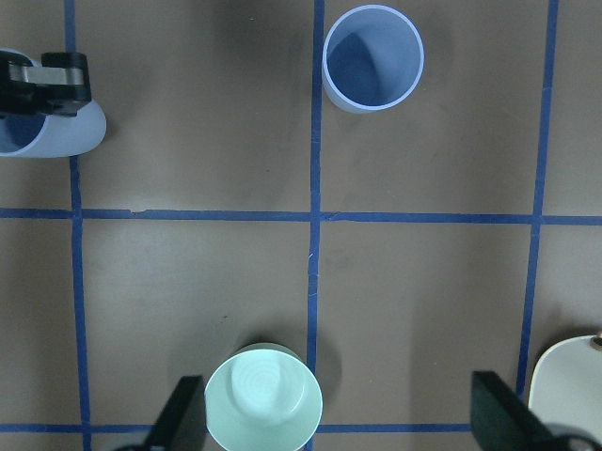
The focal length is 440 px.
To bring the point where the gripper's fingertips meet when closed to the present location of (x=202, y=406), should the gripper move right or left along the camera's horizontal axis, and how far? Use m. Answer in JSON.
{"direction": "left", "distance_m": 0.045}

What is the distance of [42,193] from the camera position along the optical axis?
44.4cm

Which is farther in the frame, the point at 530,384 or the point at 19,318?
the point at 530,384

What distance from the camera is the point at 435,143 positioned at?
1.477 feet

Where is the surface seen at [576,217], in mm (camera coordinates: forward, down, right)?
(466, -9, 292)

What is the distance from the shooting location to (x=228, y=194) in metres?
0.450

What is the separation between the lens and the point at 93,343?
0.467 m

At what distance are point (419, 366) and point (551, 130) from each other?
0.944ft

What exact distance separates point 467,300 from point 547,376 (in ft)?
0.418

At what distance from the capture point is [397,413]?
48.9cm

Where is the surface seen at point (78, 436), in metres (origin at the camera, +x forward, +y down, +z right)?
(0.480, 0.233, -0.248)

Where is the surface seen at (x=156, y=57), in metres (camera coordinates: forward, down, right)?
(0.430, -0.165, -0.144)

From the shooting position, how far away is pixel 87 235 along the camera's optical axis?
1.481ft

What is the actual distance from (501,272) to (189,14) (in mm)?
417

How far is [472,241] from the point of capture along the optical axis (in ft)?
1.528

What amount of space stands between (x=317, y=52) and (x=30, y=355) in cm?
43.8

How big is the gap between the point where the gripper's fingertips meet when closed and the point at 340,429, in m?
0.373

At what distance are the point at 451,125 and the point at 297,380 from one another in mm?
314

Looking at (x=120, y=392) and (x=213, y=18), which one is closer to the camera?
(x=213, y=18)

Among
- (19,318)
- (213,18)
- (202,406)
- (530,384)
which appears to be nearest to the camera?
(202,406)

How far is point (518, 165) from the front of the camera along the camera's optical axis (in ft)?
1.496

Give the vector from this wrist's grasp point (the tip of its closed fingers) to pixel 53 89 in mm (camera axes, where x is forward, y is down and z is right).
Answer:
(101, -139, -161)

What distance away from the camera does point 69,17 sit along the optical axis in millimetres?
422

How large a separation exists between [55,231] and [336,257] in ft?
0.955

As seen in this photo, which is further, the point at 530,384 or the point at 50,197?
the point at 530,384

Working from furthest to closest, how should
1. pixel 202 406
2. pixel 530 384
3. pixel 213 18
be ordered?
pixel 530 384 > pixel 213 18 > pixel 202 406

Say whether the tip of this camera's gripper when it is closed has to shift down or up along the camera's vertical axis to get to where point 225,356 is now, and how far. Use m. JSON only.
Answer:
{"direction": "down", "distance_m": 0.084}
